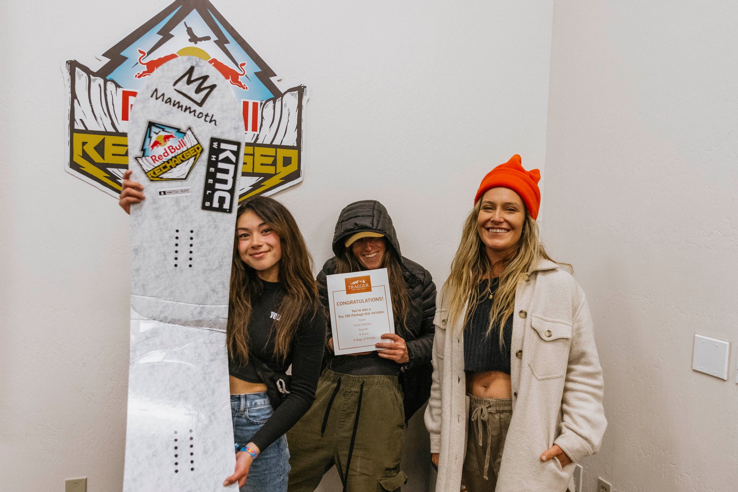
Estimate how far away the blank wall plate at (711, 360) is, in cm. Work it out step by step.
Edge pixels: (695, 334), (727, 379)
Actual size ≈ 15.8 cm
Size in the image = sqrt((727 - 695)^2 + (379 - 334)^2) = 55 px
Focal length ≈ 470 px
Depth = focal length * actual size / size in the image = 470 * 15.8 / 55 = 135.0 cm
